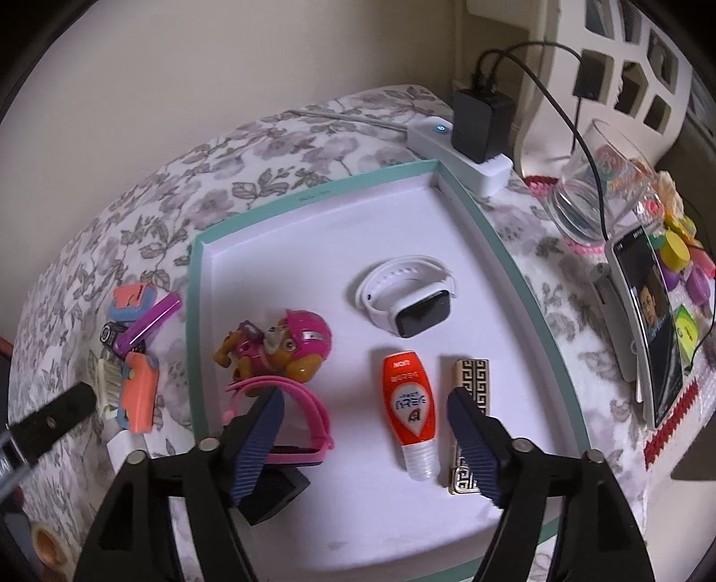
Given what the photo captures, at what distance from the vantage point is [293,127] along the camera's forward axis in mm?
321

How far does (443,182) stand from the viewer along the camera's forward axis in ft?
0.724

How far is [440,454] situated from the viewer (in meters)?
0.148

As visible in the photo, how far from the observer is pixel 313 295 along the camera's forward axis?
20.2 cm

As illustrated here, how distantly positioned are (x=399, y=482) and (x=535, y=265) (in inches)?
7.62

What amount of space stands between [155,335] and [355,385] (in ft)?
0.656

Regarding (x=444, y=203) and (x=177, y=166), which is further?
(x=177, y=166)

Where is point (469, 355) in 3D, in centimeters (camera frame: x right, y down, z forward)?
(7.0, 2.6, 17.1)

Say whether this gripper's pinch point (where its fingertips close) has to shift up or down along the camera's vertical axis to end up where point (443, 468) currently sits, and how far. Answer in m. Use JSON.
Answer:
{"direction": "down", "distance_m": 0.057}

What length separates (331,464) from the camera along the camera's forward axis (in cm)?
15.4

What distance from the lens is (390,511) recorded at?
13.7 centimetres

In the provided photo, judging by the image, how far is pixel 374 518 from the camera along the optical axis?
136 millimetres

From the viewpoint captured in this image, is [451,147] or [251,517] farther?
[451,147]

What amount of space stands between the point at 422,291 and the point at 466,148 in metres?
0.163

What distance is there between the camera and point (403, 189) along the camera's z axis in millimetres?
234

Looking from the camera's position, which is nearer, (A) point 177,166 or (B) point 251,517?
(B) point 251,517

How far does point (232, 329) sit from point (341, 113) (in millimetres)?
343

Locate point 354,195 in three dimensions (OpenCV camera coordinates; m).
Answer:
(-0.007, -0.106, 0.228)

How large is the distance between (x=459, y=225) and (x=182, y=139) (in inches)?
19.06

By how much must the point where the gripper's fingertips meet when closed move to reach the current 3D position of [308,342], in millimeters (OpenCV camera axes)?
(-31, -21, 22)

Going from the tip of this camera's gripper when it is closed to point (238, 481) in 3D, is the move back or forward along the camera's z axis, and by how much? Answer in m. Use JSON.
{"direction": "back", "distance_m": 0.067}

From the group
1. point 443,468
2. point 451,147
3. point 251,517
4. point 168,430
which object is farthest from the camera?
point 451,147

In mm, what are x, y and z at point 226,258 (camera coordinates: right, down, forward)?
(-126, -53, 230)

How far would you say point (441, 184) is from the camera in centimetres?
22.5

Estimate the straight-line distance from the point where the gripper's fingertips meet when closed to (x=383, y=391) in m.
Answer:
0.029

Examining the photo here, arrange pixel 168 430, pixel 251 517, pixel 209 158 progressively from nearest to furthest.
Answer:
1. pixel 251 517
2. pixel 168 430
3. pixel 209 158

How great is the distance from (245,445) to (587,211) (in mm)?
329
